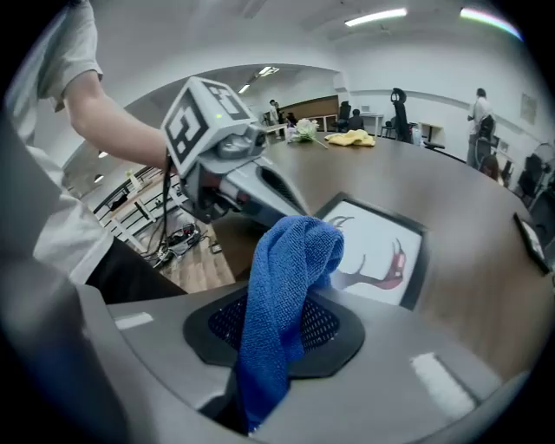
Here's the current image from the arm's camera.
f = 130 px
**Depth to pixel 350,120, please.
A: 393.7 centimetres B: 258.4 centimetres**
B

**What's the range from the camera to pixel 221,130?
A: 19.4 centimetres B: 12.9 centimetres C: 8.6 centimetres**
C

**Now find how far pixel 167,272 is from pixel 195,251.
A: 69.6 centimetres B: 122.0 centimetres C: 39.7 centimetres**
C

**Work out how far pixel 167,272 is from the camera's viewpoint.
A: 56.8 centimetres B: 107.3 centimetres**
B

